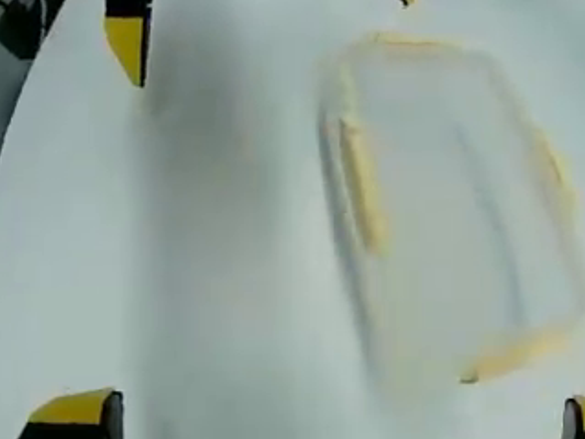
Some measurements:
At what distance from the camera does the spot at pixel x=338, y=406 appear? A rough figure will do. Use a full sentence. In camera coordinates, the spot at pixel x=338, y=406 has a depth of 19 centimeters.
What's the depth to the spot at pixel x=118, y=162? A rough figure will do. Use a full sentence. The estimated depth of the spot at pixel x=118, y=162 from the camera is 24 centimeters.
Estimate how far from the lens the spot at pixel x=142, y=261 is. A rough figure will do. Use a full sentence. From the lens, the spot at pixel x=142, y=261 is about 21 centimeters away.
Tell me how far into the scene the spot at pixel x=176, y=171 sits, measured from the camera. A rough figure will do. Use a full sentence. The photo places the spot at pixel x=176, y=171 at a depth of 24 centimeters.
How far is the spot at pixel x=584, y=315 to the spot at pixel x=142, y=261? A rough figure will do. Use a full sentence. Measured point to point, the spot at pixel x=584, y=315 and the spot at pixel x=142, y=261 are 29 centimeters apart.
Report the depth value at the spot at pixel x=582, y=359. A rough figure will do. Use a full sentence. The spot at pixel x=582, y=359 appears at a camera distance of 20 centimeters.
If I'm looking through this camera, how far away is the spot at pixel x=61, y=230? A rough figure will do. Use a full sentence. The camera's distance to the spot at pixel x=61, y=230 comes out to 21 centimeters.
